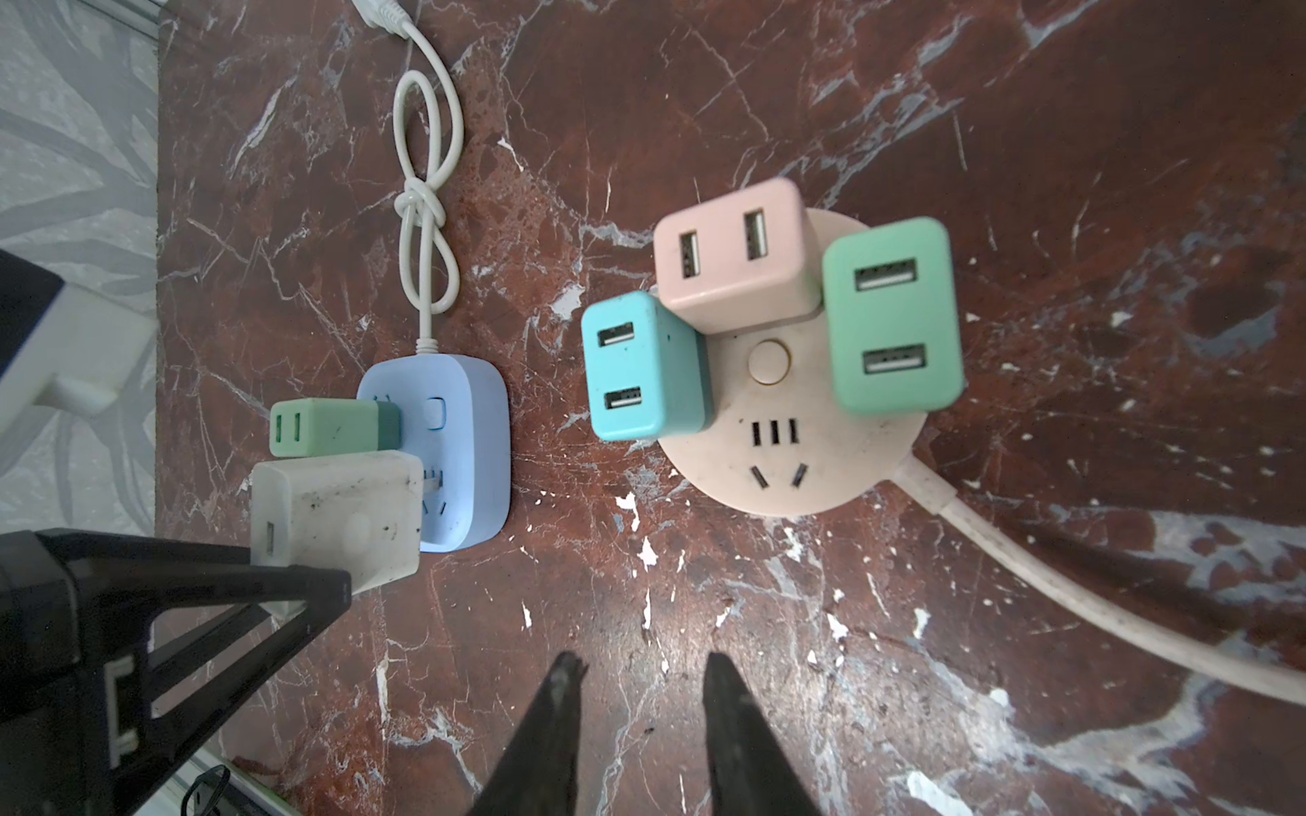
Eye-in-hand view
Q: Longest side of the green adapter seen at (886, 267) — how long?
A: 4.0 centimeters end to end.
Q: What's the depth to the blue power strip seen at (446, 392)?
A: Approximately 23.5 centimeters.
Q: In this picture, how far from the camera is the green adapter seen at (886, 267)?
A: The green adapter seen at (886, 267) sits about 10.7 centimeters away.
